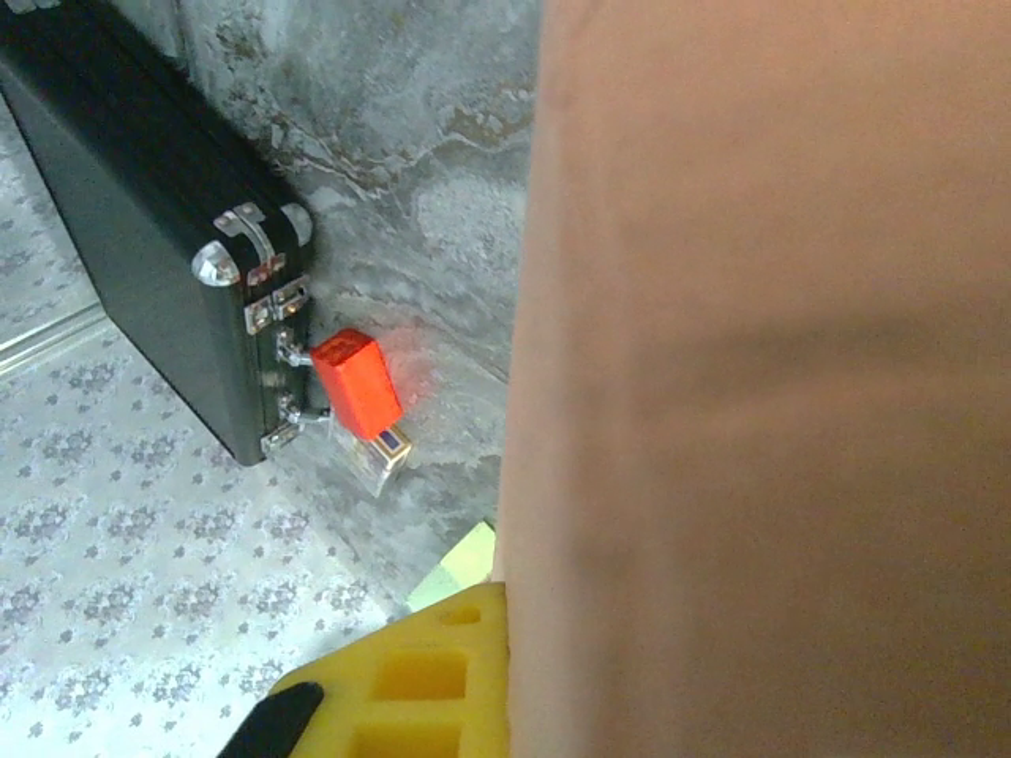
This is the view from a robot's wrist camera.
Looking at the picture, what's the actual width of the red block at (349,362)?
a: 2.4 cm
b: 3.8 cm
b
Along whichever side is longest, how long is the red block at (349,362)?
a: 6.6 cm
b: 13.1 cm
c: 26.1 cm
a
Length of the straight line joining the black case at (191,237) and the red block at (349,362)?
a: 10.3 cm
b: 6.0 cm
a
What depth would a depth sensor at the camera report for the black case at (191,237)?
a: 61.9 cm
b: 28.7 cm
b
